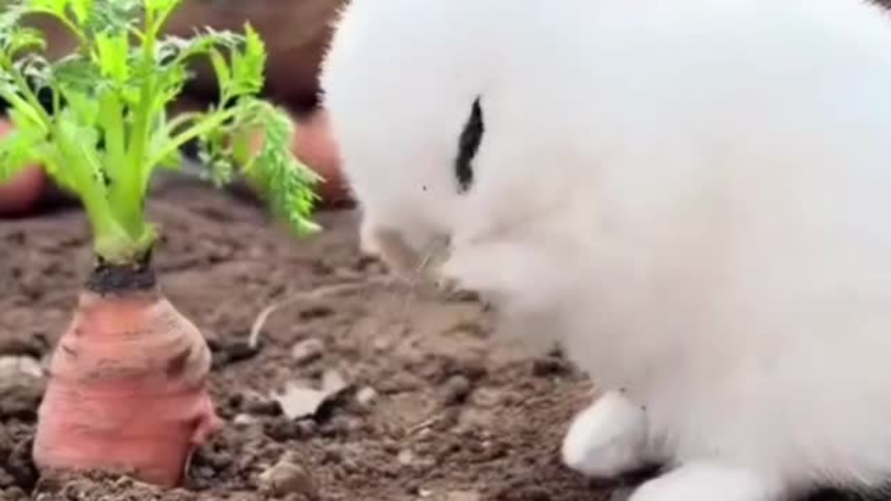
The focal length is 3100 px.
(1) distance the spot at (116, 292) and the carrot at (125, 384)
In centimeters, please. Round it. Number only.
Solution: 2
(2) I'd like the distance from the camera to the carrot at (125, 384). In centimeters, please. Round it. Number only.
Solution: 64
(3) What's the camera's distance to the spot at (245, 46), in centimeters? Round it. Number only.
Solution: 65
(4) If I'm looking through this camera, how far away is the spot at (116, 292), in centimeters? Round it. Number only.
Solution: 64
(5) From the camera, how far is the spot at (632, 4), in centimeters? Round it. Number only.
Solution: 58
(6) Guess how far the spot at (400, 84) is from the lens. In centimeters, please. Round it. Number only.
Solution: 59
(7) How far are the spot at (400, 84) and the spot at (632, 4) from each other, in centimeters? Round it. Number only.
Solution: 5
